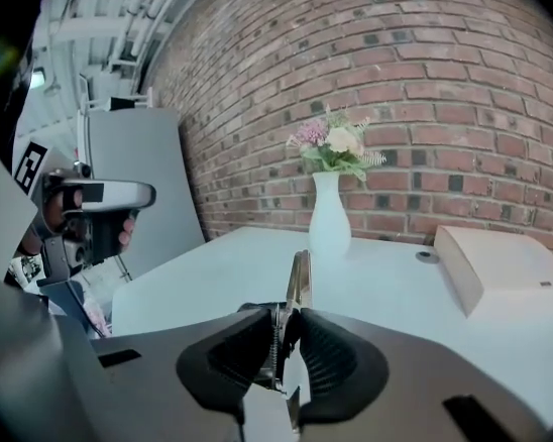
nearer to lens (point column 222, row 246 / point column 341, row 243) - Point column 341, row 243
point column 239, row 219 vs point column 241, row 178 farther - Point column 239, row 219
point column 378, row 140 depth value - 333 millimetres
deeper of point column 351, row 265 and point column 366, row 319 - Point column 351, row 265
